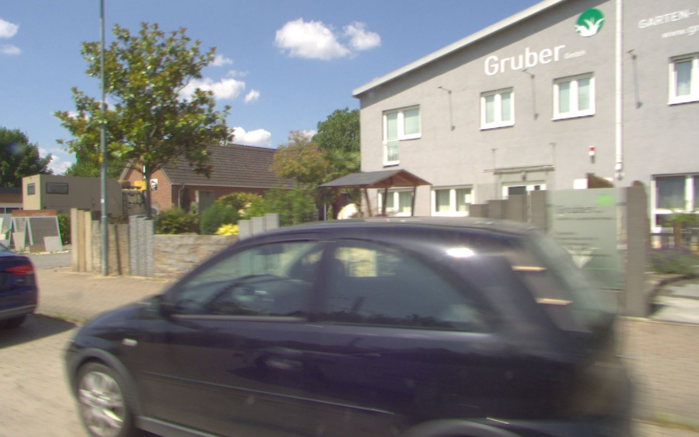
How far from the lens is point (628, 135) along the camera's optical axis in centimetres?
1493

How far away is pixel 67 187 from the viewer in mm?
26657

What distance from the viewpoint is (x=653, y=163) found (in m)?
14.5

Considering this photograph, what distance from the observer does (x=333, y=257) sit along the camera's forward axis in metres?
2.46

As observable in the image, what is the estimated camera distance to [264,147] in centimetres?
4712

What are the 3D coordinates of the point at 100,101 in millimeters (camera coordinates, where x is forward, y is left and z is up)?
(11138, 5732, 2576)

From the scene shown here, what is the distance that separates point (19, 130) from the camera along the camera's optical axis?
42.2 metres

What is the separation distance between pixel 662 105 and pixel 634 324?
10.9 m

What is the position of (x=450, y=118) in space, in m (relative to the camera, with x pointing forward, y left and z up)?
(18.56, -3.71, 3.54)

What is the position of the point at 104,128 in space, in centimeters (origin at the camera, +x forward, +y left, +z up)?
(1094, 554, 196)

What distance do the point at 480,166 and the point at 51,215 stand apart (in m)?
16.8

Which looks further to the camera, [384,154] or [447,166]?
[384,154]

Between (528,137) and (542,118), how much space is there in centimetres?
70

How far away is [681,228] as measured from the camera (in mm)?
11364

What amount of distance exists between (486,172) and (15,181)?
3921cm

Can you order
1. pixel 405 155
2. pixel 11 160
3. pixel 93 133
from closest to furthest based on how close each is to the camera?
pixel 93 133, pixel 405 155, pixel 11 160

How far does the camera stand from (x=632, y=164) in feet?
48.8

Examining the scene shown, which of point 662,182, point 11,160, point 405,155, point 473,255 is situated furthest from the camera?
point 11,160

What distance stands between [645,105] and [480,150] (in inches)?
198

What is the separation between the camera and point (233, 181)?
3379 cm

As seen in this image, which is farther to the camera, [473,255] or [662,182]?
[662,182]

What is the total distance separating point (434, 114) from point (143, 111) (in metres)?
11.1

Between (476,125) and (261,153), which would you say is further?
(261,153)
